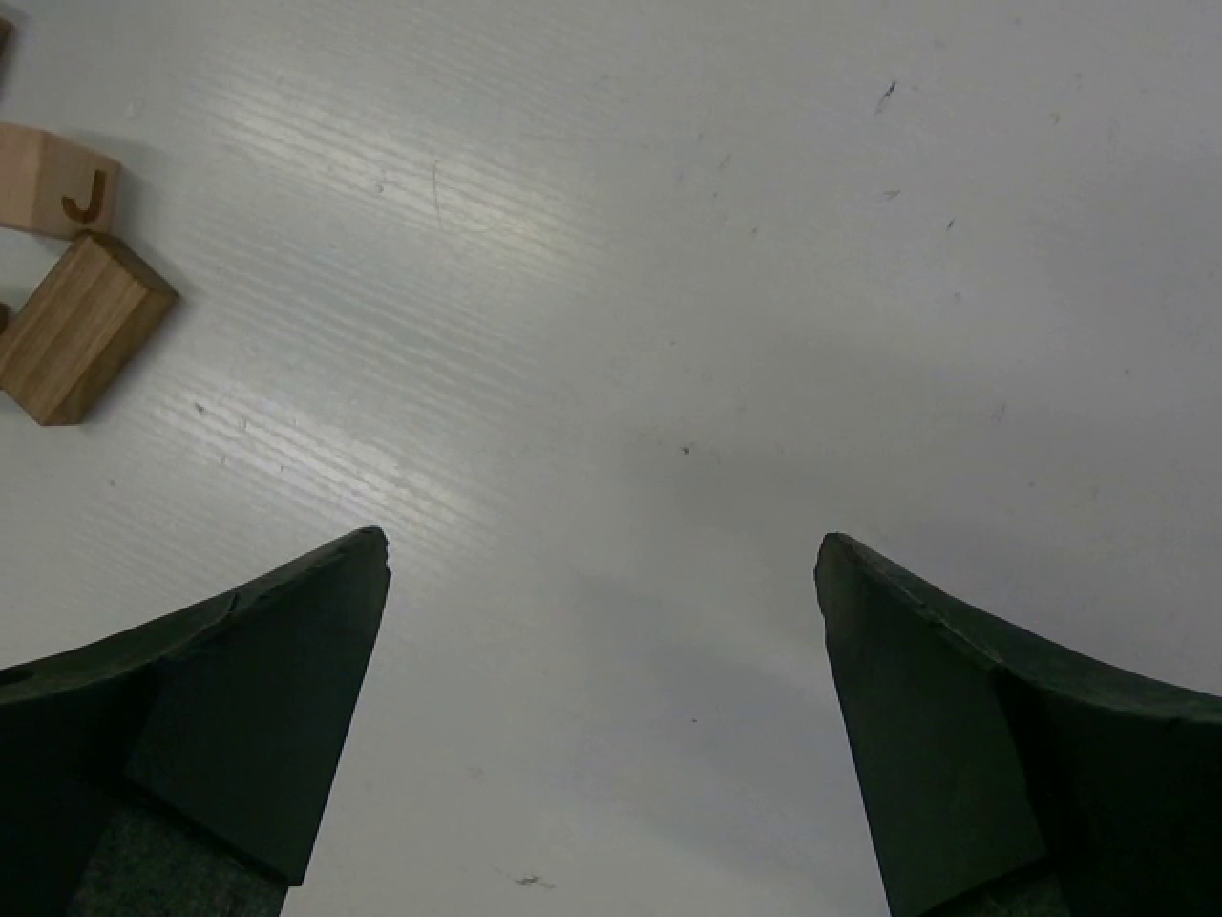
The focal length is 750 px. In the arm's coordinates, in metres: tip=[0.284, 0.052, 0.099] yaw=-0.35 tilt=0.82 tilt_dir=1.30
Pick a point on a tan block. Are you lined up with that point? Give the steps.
Tan block: pixel (58, 186)
Spot straight below the gripper: (639, 494)
Error right in the image ≈ -0.176 m
Error up in the image ≈ 0.097 m
Image right, in the arm's axes = (cos(yaw), sin(yaw)) = (cos(-0.35), sin(-0.35)) = (0.939, -0.343)
Image up, in the arm's axes = (-sin(yaw), cos(yaw)) = (0.343, 0.939)
Move = error right × image right + error up × image up = -0.176 × (0.939, -0.343) + 0.097 × (0.343, 0.939) = (-0.132, 0.151) m
Target = tip + move = (0.284, 0.052) + (-0.132, 0.151) = (0.152, 0.203) m
Distance to move = √((-0.132)² + 0.151²) = 0.201 m
Lined up (within 0.02 m)? 0.201 ≥ 0.02, so no
